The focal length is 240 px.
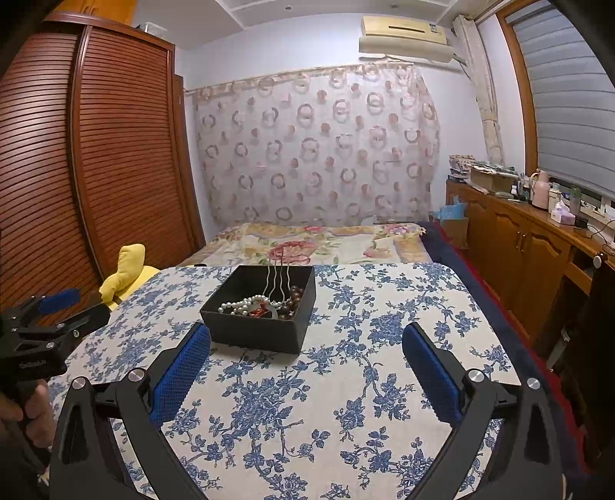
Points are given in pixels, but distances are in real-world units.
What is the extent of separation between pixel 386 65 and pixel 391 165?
1.009 metres

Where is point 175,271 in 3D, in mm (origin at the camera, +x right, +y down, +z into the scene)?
(-326, 29, 530)

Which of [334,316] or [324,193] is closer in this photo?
[334,316]

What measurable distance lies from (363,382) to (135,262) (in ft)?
2.493

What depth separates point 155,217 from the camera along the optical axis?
1064 mm

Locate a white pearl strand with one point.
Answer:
(240,304)

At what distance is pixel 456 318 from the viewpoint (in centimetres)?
28.9

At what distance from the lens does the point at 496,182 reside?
3.891ft

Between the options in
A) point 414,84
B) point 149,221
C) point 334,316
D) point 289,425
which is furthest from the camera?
point 414,84

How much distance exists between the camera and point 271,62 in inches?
64.57

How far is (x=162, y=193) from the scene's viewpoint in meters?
1.106

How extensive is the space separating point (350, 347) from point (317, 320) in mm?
69

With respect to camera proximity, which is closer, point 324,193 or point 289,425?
point 289,425

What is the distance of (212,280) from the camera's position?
0.470 m

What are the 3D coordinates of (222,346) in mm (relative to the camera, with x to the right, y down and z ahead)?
(-114, 119, 295)

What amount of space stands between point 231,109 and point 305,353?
2.333 m

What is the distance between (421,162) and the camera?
184.4cm

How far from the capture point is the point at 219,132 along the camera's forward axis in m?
1.966
